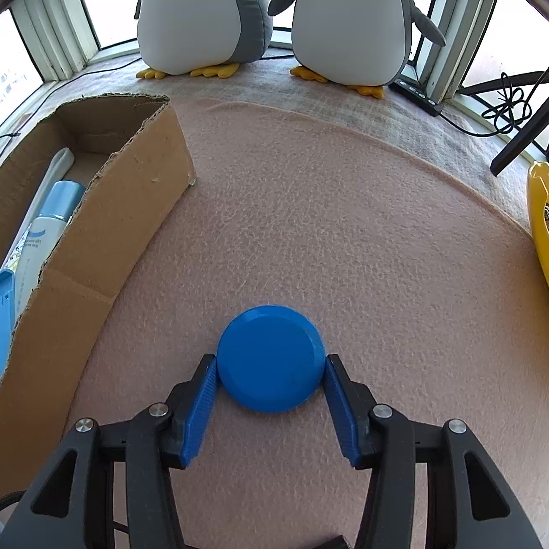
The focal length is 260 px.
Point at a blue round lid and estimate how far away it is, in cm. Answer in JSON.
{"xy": [269, 351], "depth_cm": 11.3}
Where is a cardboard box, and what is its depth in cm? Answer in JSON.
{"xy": [140, 130], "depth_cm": 9.2}
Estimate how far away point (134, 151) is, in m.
0.094
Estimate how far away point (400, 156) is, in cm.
16.9
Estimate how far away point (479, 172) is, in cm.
17.3
